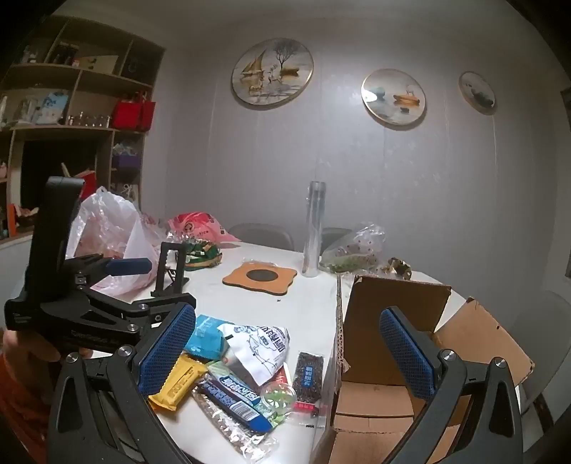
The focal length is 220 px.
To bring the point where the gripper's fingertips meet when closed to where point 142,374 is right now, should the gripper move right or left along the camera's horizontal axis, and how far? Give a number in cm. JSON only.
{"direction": "left", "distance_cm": 5.3}

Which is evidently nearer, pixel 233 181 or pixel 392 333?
pixel 392 333

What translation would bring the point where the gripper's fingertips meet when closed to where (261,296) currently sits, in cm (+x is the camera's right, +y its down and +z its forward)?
(-6.2, 10.1, 41.6)

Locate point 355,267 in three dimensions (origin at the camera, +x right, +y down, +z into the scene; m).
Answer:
(0.226, 0.079, 0.676)

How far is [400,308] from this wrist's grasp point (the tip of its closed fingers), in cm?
17.9

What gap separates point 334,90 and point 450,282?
1419 mm

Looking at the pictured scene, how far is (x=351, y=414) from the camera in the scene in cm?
21.7

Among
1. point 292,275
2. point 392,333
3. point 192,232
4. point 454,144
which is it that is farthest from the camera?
point 454,144

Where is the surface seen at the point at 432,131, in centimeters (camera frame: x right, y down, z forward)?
(87.9, -66.1, 96.3)

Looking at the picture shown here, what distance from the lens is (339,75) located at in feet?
3.43

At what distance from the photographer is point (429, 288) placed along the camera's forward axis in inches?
8.54

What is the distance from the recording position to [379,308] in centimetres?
23.9

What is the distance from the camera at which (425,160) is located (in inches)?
40.54

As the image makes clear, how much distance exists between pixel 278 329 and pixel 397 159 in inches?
46.44

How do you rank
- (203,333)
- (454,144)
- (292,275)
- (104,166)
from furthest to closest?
(104,166), (454,144), (292,275), (203,333)

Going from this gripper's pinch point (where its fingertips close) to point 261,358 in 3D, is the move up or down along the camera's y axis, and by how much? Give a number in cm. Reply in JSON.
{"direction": "down", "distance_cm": 12.4}

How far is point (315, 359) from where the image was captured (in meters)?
0.32

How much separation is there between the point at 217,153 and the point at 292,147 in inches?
22.00

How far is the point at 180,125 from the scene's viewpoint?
148.5 cm

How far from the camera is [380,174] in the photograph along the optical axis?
1143 millimetres

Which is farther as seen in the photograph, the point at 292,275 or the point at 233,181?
the point at 233,181

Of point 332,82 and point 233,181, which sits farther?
point 233,181

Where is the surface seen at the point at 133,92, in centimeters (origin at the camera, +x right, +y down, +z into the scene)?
(-121.0, -120.0, 111.9)

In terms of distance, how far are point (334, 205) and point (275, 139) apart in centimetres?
56.3

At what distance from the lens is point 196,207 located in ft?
5.18

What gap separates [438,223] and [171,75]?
231.0 cm

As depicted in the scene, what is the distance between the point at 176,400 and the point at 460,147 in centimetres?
160.1
